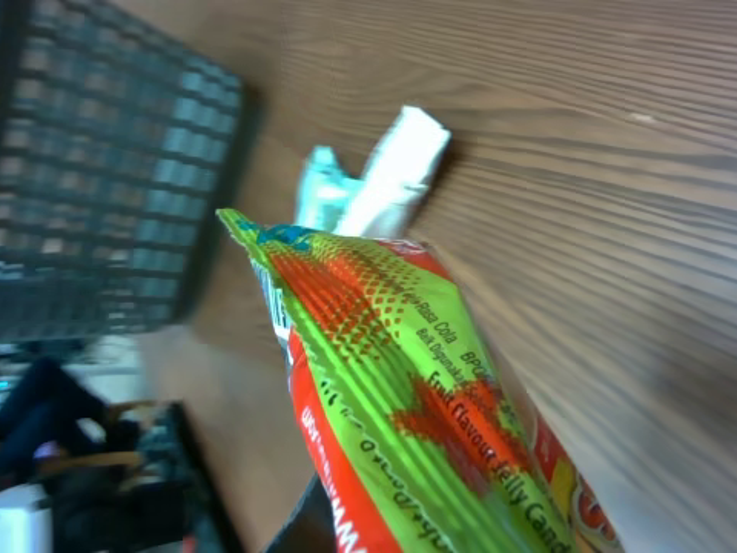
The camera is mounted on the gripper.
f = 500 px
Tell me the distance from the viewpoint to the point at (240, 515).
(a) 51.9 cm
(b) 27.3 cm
(a)
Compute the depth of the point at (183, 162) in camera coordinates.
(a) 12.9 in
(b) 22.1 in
(b)
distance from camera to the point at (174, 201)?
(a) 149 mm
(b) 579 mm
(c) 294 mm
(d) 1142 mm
(b)
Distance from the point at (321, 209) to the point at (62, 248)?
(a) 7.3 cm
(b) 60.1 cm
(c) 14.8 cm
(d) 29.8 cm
(d)
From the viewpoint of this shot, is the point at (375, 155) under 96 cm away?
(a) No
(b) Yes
(b)
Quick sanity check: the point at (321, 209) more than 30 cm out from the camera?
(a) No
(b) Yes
(b)
